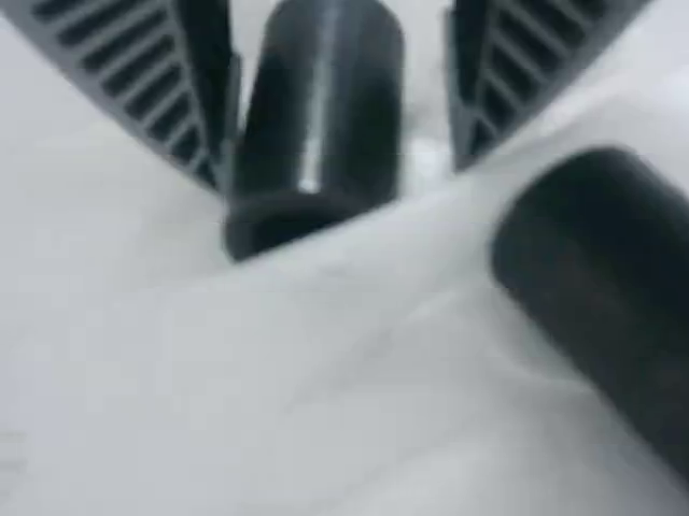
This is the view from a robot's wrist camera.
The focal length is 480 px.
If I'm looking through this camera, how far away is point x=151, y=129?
81 millimetres.
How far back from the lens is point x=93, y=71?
69 millimetres.
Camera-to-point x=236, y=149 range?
97 millimetres.
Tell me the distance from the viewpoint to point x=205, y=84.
80 millimetres.
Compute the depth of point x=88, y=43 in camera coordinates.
65 millimetres.
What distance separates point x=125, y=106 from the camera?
75 millimetres.
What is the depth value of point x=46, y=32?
62 millimetres.
